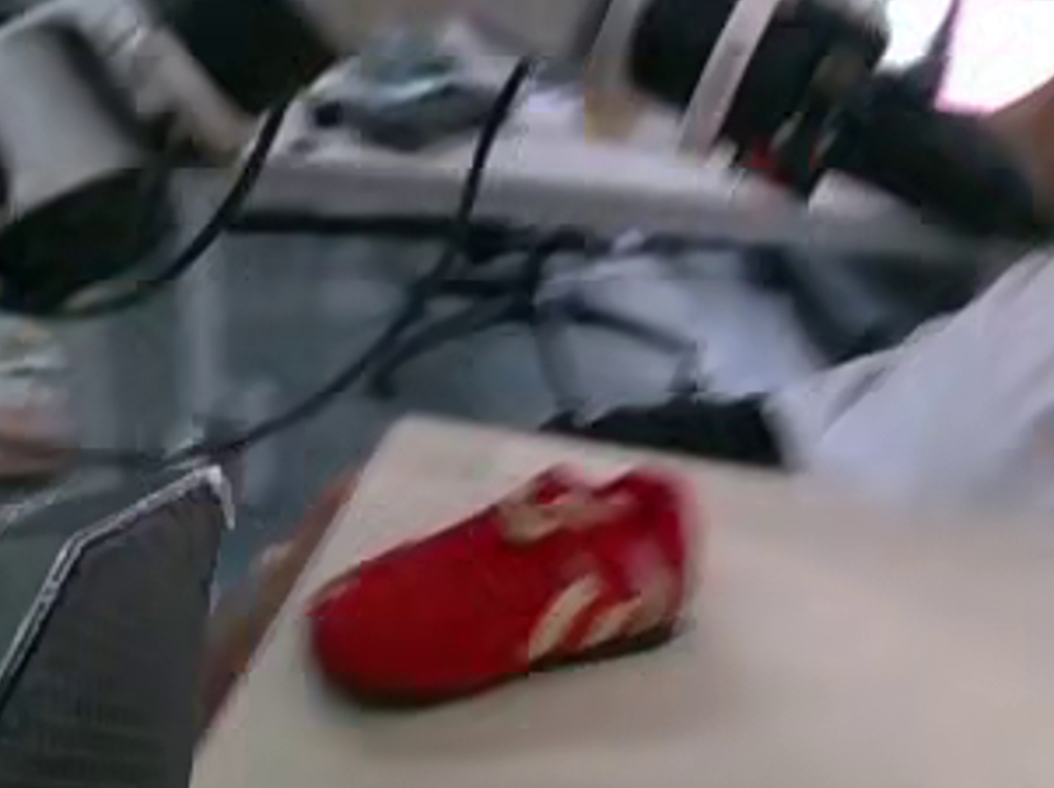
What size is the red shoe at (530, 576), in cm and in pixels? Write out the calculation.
Physical size ≈ 15.7 cm
Edges: (312, 633), (688, 535)
Size in the image = √((688 − 312)² + (633 − 535)²) = 389 px
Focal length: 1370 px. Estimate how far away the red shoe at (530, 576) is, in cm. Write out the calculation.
Distance = focal length × physical size ÷ size in the image = 1370 × 15.7 ÷ 389 = 55.3 cm
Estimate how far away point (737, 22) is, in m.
0.379
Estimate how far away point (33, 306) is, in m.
0.430
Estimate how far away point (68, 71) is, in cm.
40.4
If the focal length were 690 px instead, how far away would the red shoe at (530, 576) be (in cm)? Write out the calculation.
Distance = focal length × physical size ÷ size in the image = 690 × 15.7 ÷ 389 = 27.8 cm
